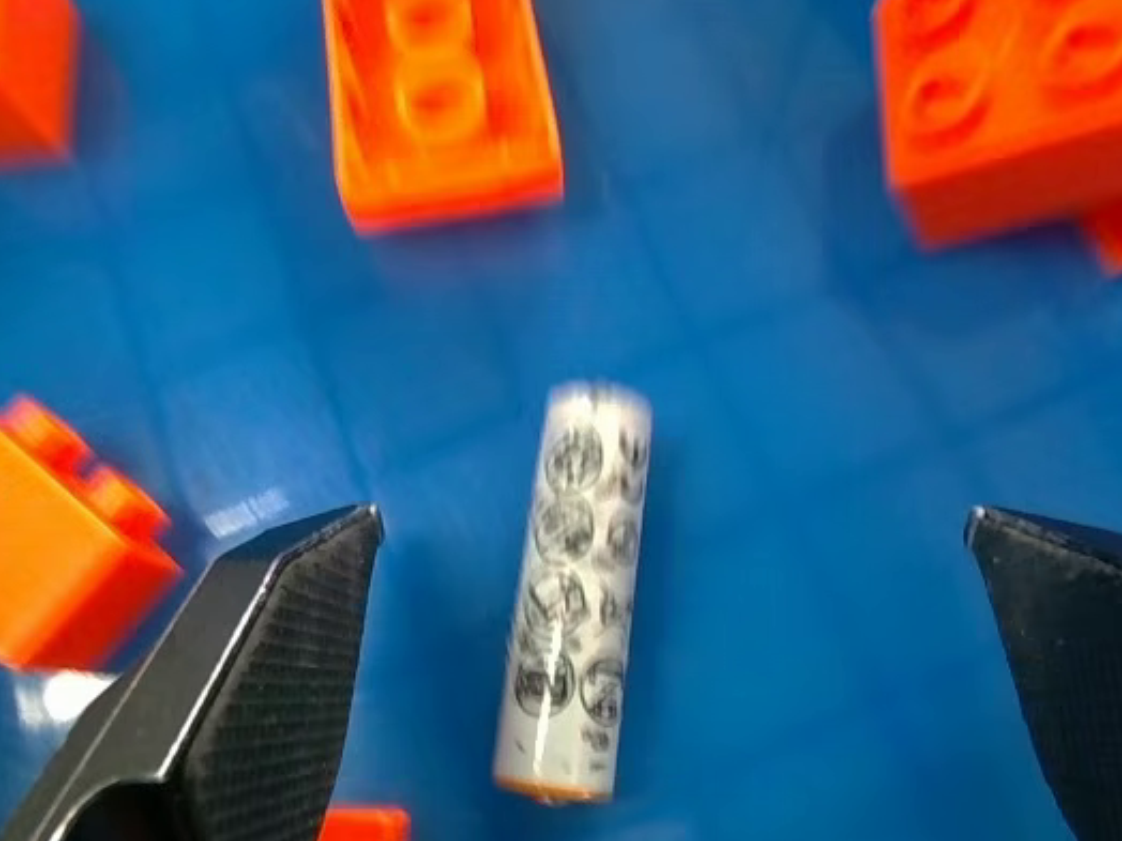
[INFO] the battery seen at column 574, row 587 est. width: 1.4 cm
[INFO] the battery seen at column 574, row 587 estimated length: 5.1 cm
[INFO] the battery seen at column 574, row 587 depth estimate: 10.2 cm
